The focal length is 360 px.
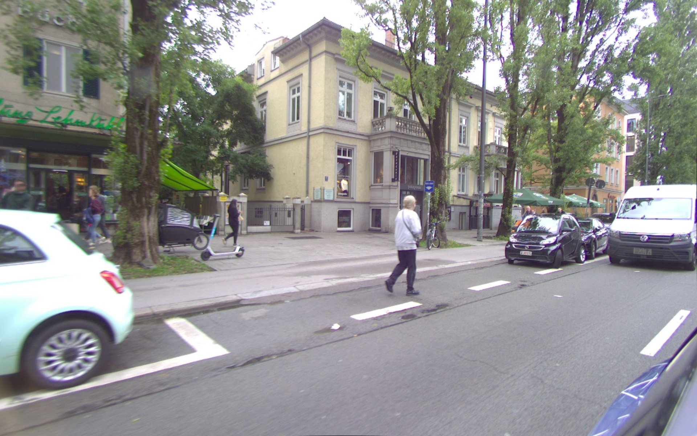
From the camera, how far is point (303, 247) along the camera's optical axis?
41.4ft

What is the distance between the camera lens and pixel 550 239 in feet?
33.6

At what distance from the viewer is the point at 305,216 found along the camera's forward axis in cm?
2009

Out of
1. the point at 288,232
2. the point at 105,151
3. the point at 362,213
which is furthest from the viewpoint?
the point at 362,213

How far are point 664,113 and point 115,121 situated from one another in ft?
181

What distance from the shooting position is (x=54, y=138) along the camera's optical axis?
480 inches

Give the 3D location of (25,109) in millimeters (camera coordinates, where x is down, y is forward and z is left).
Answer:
(-3264, 11704, 10349)

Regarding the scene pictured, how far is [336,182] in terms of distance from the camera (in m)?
20.0

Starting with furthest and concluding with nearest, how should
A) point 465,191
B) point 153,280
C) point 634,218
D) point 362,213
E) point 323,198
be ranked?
point 465,191 > point 362,213 > point 323,198 > point 634,218 > point 153,280

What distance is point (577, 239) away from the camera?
36.6 feet

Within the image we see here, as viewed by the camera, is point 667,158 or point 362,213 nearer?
point 362,213

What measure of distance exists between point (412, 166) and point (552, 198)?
8.67 m

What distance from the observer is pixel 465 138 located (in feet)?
94.3

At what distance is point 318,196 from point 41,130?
11789mm

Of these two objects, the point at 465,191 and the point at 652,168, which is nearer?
the point at 465,191

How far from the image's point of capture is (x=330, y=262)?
982cm

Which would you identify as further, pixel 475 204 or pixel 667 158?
pixel 667 158

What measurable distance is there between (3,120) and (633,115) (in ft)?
271

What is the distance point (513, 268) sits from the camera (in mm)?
9862

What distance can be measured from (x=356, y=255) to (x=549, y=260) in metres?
5.49

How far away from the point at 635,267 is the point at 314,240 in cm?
1077

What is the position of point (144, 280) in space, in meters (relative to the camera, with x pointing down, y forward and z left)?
(1.24, 7.01, 3.87)

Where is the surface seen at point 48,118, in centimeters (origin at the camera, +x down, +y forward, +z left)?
(-305, 1205, 988)
